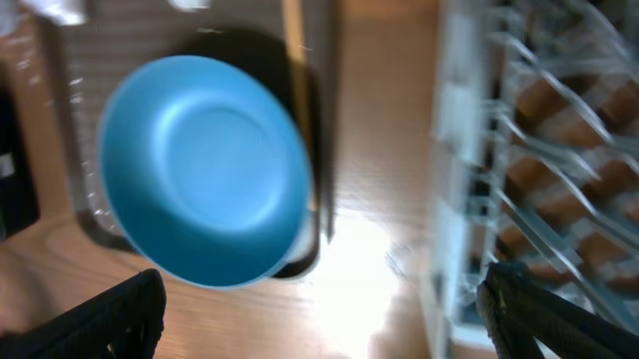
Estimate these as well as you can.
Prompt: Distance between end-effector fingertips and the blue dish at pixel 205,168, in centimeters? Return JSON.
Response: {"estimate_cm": 25.4}

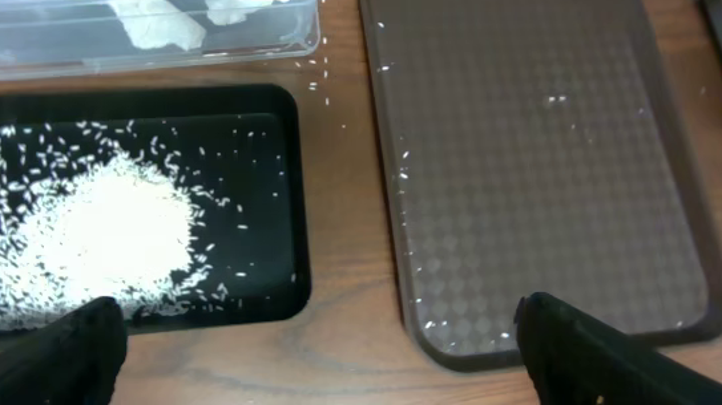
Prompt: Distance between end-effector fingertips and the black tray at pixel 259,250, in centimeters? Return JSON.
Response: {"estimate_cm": 26.7}

